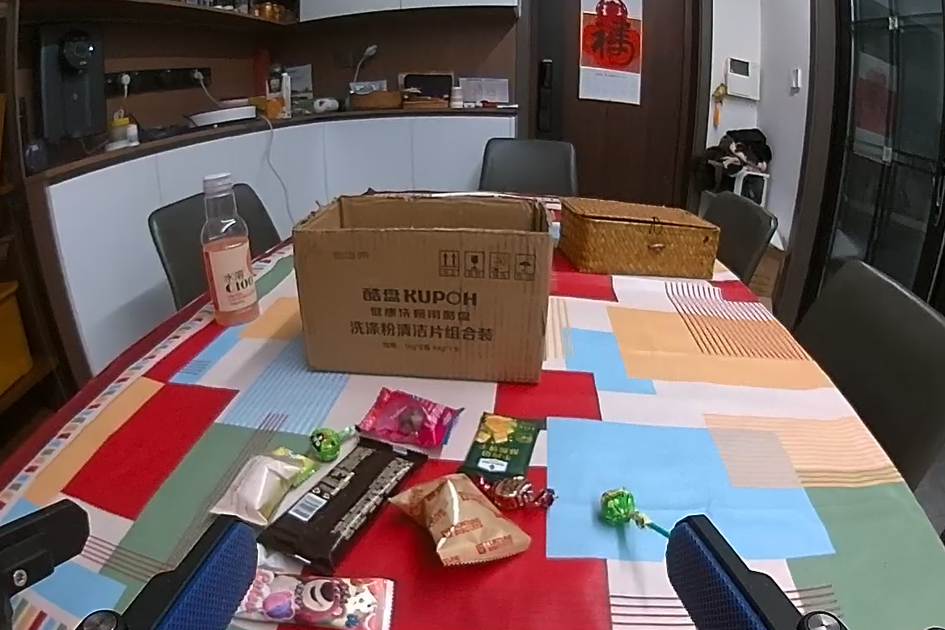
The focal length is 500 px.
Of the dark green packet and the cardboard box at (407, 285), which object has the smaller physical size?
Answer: dark green packet
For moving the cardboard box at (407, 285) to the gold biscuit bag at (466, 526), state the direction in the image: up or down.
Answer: down
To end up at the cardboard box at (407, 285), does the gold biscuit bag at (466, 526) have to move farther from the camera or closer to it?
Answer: farther
